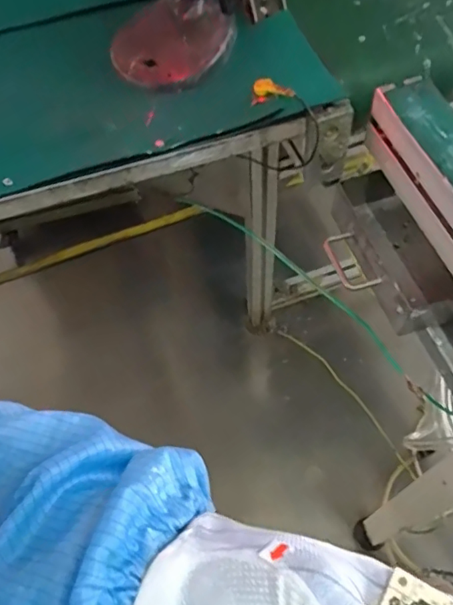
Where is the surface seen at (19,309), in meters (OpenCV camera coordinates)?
(-0.518, 0.017, 1.329)

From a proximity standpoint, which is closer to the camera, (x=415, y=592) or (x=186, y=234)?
(x=415, y=592)

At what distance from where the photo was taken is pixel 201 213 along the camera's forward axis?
134.2 cm

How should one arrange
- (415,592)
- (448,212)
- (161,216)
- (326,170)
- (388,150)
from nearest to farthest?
(415,592), (448,212), (388,150), (326,170), (161,216)

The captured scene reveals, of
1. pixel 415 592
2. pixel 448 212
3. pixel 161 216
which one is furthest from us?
pixel 161 216

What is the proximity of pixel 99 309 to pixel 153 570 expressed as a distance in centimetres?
121.6

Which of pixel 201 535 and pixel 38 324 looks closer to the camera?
pixel 201 535

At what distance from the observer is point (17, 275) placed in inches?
51.35

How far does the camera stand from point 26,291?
4.326ft

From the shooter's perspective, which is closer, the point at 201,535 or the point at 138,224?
the point at 201,535

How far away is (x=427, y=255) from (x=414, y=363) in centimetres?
68.1

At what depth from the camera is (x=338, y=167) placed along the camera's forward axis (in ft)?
1.679

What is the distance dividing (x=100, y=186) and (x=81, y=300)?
96.4 cm

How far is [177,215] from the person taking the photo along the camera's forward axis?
134.1cm

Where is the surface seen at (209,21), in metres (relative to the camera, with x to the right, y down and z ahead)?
(-0.016, -0.264, 0.496)

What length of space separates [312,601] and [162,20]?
49.8 centimetres

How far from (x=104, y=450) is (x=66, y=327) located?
115.3 centimetres

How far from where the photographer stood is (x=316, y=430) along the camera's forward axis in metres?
1.100

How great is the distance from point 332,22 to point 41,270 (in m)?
1.000

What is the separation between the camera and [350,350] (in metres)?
1.178

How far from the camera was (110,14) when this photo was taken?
0.572 meters

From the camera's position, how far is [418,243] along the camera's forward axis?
1.691 ft

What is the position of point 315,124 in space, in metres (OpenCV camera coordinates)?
(0.077, -0.153, 0.457)
